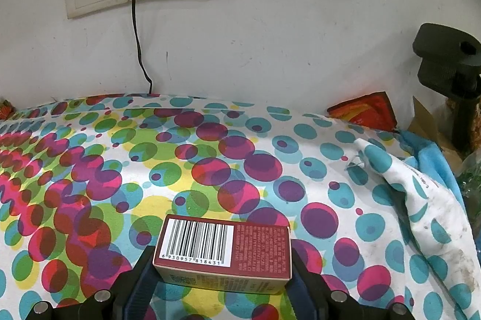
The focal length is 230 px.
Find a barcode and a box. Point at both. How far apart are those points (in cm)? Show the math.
Barcode: pixel (189, 241), depth: about 9.8 cm
Box: pixel (234, 256), depth: about 9.4 cm
Offset in the image plane: about 2.1 cm
Depth offset = 9.8 - 9.4 = 0.4 cm
Straight-line distance = sqrt(offset in the image plane^2 + depth offset^2) = sqrt(2.1^2 + 0.4^2) = 2.1 cm
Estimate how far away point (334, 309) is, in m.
0.067
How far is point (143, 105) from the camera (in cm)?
21.5
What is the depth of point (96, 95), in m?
0.202
